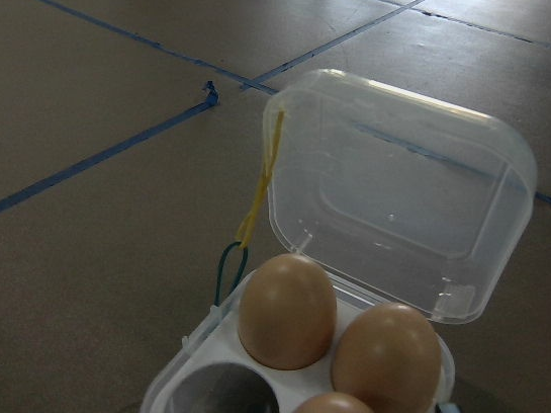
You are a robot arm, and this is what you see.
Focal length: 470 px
From where the picture was taken, the egg at [289, 304] is about 17.9 centimeters away.
A grasp on the egg at [289, 304] requires a jaw opening of about 3.9 centimeters.
